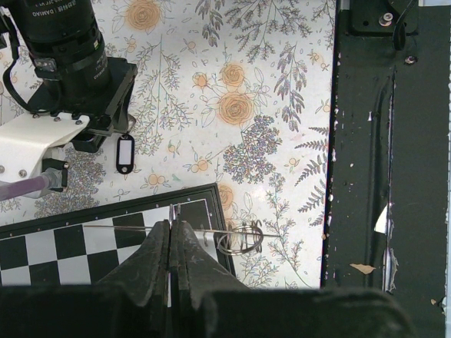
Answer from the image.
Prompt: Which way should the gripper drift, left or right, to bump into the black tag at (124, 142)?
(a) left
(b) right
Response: a

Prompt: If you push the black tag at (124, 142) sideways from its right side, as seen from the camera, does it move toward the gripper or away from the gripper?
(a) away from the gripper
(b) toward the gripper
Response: a

